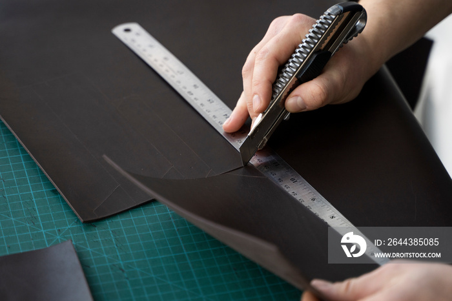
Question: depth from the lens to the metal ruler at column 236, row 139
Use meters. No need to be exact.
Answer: 0.66 meters

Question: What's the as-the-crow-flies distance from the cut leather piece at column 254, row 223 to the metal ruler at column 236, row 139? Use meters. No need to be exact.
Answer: 0.12 meters

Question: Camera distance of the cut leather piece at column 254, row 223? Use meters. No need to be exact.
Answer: 0.56 meters

